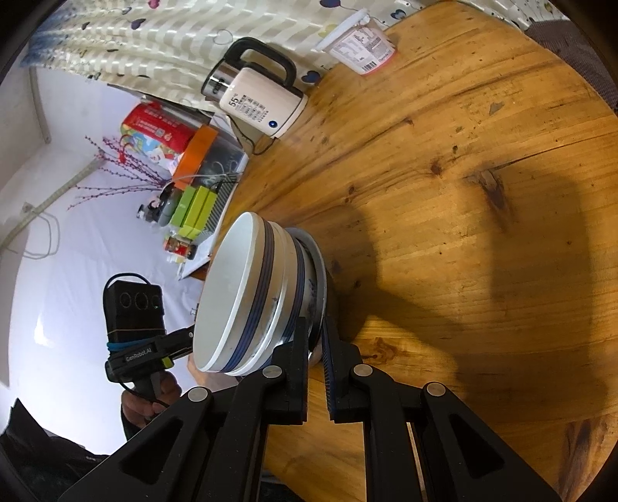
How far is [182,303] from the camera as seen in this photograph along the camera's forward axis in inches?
48.56

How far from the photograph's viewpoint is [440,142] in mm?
147

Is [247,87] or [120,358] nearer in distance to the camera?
[120,358]

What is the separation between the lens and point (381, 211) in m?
0.179

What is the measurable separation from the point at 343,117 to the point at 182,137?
722mm

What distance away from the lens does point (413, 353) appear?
0.120 metres

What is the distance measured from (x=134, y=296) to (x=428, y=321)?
0.960 ft

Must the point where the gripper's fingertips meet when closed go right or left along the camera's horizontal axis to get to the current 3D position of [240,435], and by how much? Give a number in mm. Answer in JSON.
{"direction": "left", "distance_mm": 18}

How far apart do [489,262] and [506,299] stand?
23mm

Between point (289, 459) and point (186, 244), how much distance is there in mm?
948

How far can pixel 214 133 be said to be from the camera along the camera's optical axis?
2.528 feet

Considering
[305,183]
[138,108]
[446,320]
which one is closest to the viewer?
[446,320]

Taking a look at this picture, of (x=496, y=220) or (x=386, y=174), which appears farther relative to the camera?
(x=386, y=174)

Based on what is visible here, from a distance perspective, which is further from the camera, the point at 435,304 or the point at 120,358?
the point at 120,358

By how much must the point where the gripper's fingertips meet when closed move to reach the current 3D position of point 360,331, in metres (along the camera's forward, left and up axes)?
(0.027, -0.035, -0.010)

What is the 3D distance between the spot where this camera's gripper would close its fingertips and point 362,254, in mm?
78

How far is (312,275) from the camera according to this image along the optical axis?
0.131 metres

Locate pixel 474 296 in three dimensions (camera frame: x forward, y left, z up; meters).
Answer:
(0.102, -0.087, -0.018)

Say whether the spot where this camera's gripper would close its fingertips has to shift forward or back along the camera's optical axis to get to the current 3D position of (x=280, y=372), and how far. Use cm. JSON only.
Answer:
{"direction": "back", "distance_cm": 5.2}

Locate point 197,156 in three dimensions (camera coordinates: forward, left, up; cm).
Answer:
(72.6, 39.6, 38.2)

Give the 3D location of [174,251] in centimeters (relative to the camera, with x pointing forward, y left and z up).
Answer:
(88.3, 55.9, 4.7)

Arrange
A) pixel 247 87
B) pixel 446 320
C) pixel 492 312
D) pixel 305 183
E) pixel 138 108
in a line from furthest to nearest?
pixel 138 108 > pixel 247 87 > pixel 305 183 > pixel 446 320 > pixel 492 312

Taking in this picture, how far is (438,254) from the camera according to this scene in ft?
0.419

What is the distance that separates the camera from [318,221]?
0.246 metres

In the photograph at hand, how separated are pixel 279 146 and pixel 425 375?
50.6 cm

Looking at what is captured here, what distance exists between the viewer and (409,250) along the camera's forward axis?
0.146m

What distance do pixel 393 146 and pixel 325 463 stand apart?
0.268 meters
